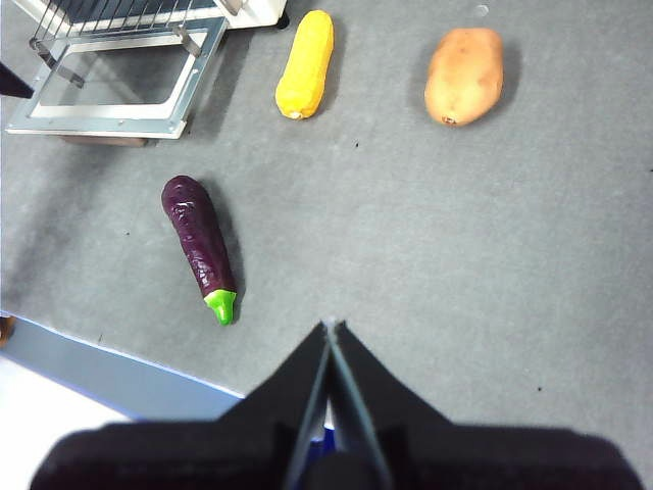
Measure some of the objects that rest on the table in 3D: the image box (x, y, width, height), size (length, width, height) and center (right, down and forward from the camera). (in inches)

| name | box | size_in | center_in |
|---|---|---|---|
| brown potato | [424, 28, 79, 98] | [3.1, 2.3, 2.2] | [4.8, -5.4, 15.8] |
| purple eggplant | [161, 176, 76, 149] | [6.1, 1.6, 1.6] | [-4.6, 0.1, 17.9] |
| yellow squash | [275, 10, 59, 109] | [4.9, 1.6, 1.6] | [-0.6, -7.2, 19.1] |

